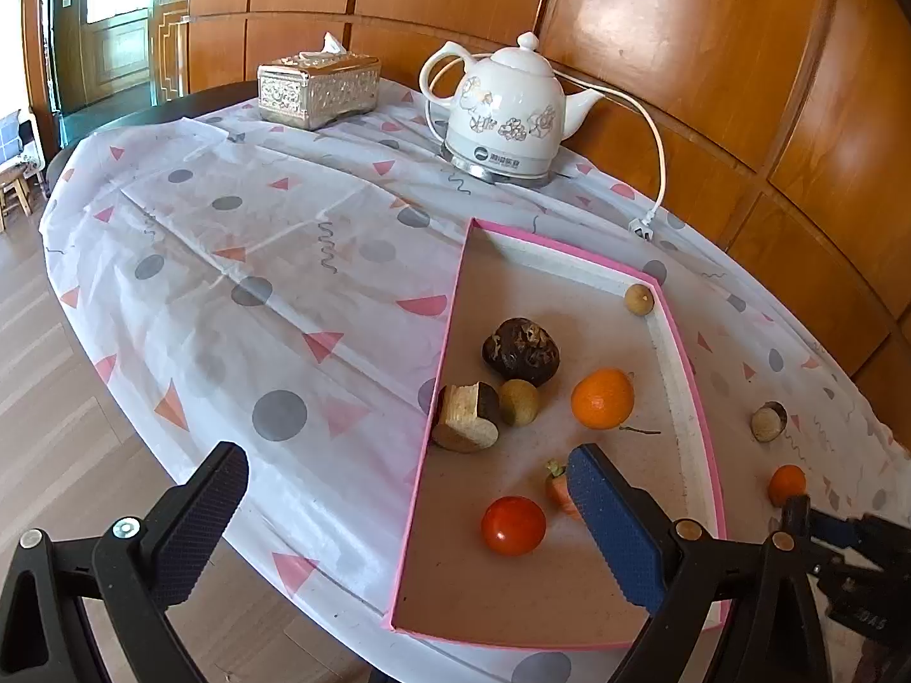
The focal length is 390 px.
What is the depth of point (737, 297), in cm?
34.5
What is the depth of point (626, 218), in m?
0.461
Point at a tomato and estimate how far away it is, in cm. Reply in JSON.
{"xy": [513, 525], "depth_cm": 15.4}
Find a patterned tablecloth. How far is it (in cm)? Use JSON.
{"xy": [257, 270], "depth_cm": 27.5}
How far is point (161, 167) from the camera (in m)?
0.381
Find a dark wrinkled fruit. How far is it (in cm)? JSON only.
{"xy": [521, 351], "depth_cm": 22.5}
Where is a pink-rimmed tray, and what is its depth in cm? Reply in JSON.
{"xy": [690, 429], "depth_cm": 21.2}
